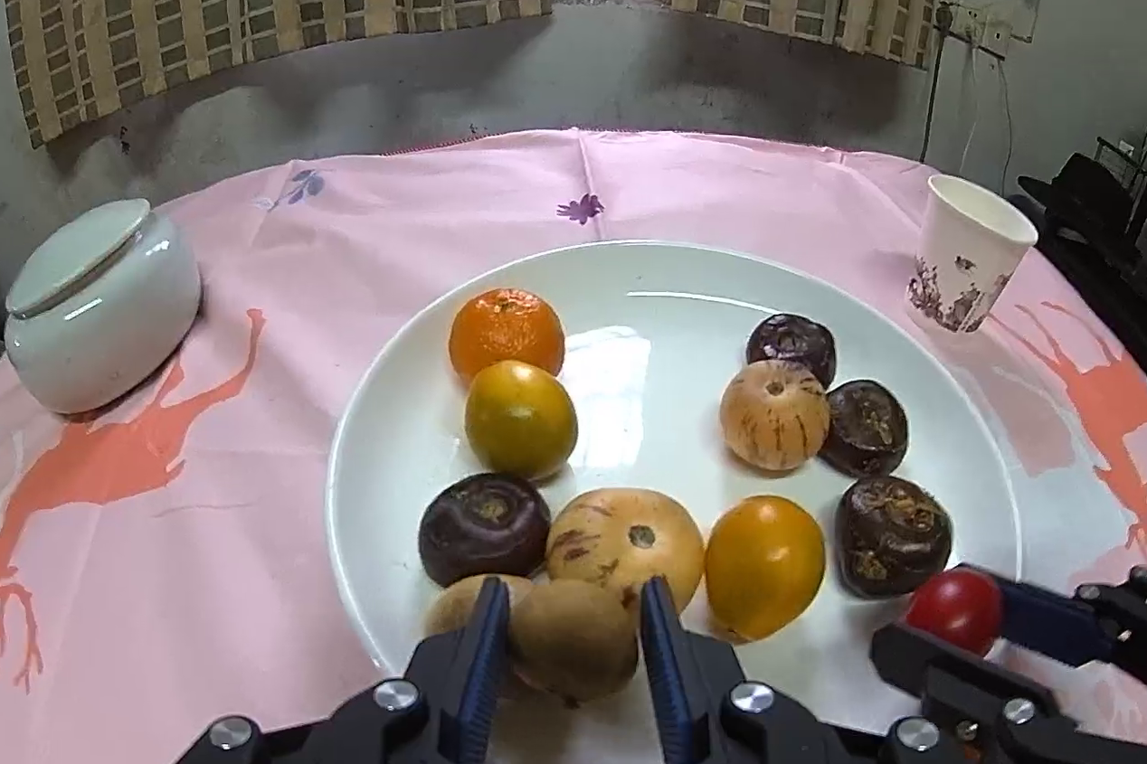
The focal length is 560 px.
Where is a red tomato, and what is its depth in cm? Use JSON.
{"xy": [959, 604], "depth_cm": 11.1}
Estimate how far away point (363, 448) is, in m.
0.182
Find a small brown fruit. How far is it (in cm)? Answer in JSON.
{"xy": [572, 633], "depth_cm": 10.1}
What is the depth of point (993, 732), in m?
0.074
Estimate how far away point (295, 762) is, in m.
0.066
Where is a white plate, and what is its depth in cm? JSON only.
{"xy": [657, 318], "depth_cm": 25.5}
